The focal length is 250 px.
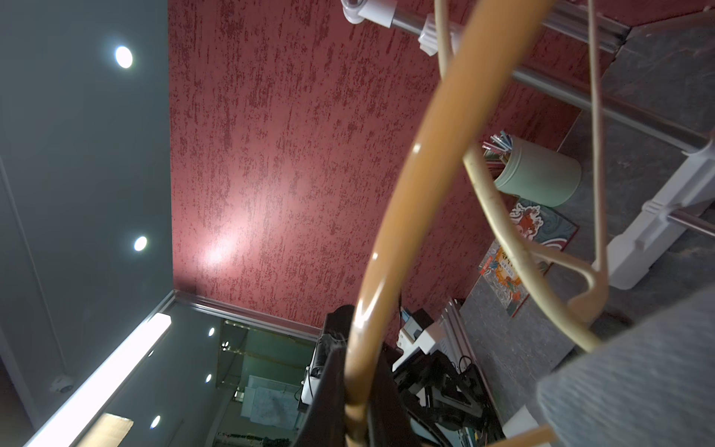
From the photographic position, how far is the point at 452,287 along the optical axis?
2.730 ft

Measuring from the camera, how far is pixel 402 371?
1.231ft

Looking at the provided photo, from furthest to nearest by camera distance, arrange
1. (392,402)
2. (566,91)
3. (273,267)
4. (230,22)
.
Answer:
1. (273,267)
2. (230,22)
3. (566,91)
4. (392,402)

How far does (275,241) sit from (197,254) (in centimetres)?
27.5

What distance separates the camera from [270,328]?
912 millimetres

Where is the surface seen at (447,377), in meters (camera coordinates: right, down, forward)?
(0.148, 0.231, 0.391)

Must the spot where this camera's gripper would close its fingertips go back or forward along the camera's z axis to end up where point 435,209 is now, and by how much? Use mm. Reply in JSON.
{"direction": "back", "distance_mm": 42}

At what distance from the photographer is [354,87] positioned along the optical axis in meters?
0.604

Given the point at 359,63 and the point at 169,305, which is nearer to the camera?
the point at 359,63

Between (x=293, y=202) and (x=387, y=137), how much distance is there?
316 mm

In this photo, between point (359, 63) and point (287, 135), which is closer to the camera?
point (359, 63)

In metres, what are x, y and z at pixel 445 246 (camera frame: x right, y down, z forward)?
(0.283, 0.078, 0.768)

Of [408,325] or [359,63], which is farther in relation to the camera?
[359,63]

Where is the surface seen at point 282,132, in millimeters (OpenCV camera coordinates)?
(-183, -212, 654)

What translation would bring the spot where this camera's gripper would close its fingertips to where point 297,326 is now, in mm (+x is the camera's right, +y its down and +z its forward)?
(-206, 319, 833)

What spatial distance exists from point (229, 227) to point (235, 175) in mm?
162

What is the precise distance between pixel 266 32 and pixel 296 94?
0.132 metres

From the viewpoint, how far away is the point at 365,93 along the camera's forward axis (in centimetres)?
60.8

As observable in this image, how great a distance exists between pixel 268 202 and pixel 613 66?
33.08 inches

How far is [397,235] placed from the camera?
55mm

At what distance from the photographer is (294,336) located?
92.8 centimetres

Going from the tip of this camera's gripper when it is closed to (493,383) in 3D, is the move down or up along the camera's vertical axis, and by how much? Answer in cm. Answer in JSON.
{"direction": "down", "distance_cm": 30.7}

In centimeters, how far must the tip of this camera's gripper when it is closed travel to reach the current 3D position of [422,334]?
28.5

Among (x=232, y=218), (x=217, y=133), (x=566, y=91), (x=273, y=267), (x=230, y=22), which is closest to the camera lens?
(x=566, y=91)

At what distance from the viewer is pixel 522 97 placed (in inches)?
23.26

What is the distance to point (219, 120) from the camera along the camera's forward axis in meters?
0.651

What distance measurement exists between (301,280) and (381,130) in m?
0.521
